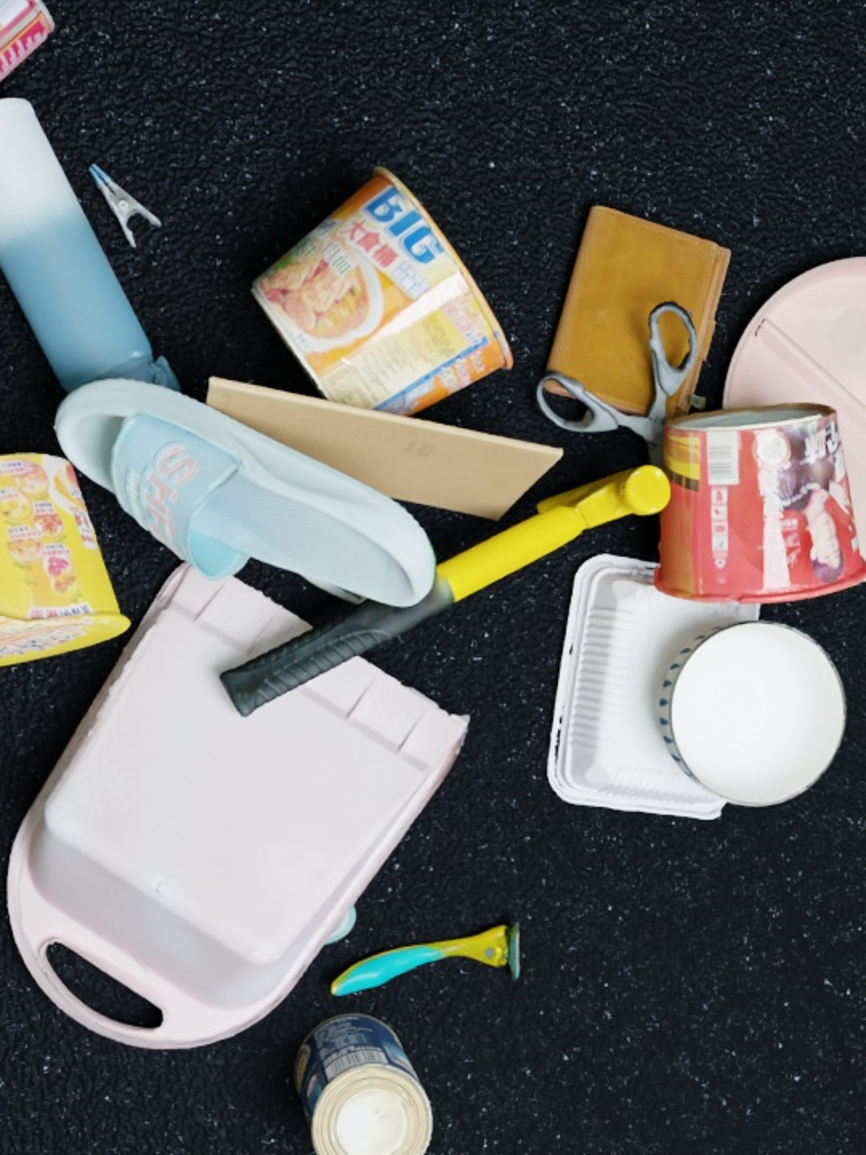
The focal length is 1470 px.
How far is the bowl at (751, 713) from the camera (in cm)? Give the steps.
Edge pixels: (658, 713), (846, 713)
True span ~ 12.1 cm
Span in the image = 846 - 658 = 188 px
Depth = focal length * true span / span in the image = 1470 * 12.1 / 188 = 94.6 cm
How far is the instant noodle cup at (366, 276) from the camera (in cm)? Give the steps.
Edge pixels: (374, 171), (510, 367)
True span ~ 15.1 cm
Span in the image = sqrt((510 - 374)**2 + (367 - 171)**2) = 239 px
Depth = focal length * true span / span in the image = 1470 * 15.1 / 239 = 92.9 cm
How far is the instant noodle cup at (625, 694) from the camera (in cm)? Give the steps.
Edge pixels: (649, 561), (608, 809)
True span ~ 17.2 cm
Span in the image = sqrt((649 - 608)**2 + (809 - 561)**2) = 251 px
Depth = focal length * true span / span in the image = 1470 * 17.2 / 251 = 100.7 cm
